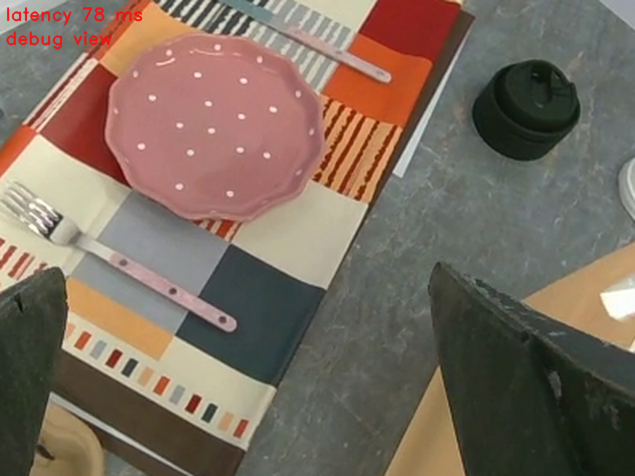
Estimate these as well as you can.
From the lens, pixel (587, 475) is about 8.6 cm away.
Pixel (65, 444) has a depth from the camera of 40.8 cm.
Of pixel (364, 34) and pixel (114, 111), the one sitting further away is pixel (364, 34).
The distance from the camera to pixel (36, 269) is 48.8 cm.
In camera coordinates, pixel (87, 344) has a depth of 47.7 cm.
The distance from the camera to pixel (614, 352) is 10.0 cm.
